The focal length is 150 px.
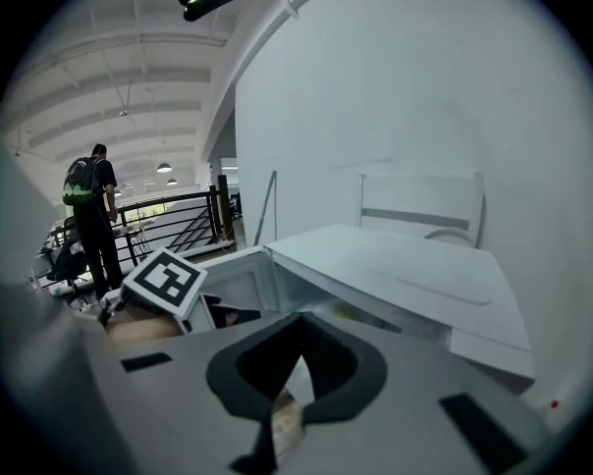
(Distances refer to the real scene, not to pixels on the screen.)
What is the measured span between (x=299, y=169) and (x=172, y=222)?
3034 mm

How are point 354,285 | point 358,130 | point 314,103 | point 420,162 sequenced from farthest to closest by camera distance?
point 314,103 → point 358,130 → point 420,162 → point 354,285

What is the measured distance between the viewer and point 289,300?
0.393 metres

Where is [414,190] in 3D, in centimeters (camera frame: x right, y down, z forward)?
(31.3, -12.4, 31.8)

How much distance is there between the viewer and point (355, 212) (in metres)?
0.493

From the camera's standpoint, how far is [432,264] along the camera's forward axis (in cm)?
18.5

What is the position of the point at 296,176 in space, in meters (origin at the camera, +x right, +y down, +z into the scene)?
(-0.004, -0.316, 0.730)

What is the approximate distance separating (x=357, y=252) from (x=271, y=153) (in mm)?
871

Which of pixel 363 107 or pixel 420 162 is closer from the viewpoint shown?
pixel 420 162

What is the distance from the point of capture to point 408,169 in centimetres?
33.5

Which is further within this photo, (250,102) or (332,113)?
(250,102)

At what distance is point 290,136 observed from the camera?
699 mm

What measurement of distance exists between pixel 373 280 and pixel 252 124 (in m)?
1.346

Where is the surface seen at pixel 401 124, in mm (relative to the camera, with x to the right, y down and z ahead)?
(302, -332, 311)

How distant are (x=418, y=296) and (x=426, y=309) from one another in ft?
0.070

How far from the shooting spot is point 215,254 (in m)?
2.582

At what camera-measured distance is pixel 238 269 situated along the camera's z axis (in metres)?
0.303

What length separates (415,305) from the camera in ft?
0.385

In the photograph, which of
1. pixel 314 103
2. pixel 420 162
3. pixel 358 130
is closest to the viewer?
pixel 420 162

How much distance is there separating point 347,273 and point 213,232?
324.2 cm

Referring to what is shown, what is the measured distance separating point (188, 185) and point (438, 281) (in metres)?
6.221

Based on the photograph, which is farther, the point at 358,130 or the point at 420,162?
the point at 358,130

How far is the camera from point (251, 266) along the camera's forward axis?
31.8 cm
